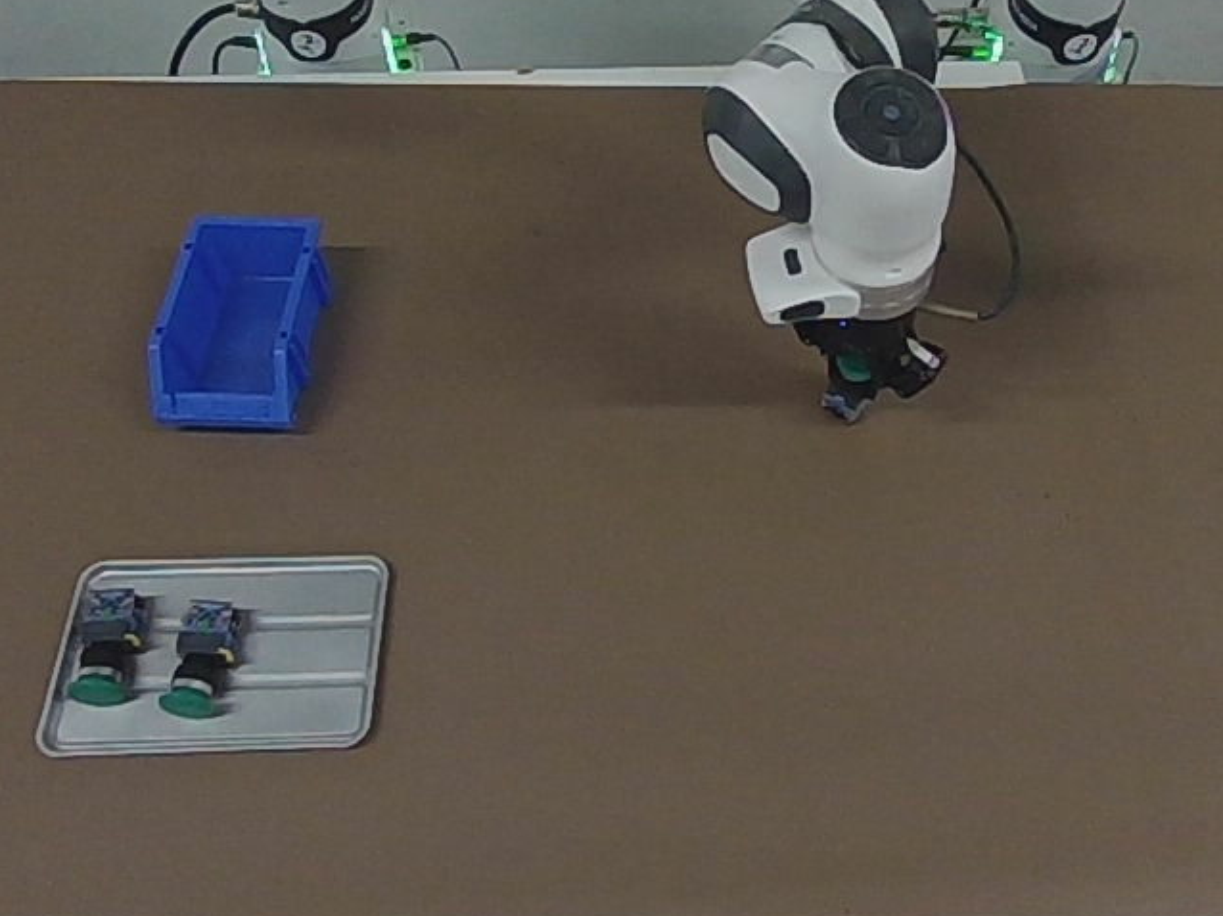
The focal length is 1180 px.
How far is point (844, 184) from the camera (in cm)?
70.9
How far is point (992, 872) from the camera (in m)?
0.800
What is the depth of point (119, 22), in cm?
193.1
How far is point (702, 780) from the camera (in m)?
0.838
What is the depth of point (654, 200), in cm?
115.4
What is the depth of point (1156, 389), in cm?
102.6
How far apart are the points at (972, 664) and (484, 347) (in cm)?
48.6
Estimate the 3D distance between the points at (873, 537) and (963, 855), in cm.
24.1
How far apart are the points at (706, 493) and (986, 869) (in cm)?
34.0
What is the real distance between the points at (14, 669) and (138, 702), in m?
0.101
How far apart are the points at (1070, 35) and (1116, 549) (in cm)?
61.5
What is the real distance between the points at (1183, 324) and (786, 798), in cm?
55.8
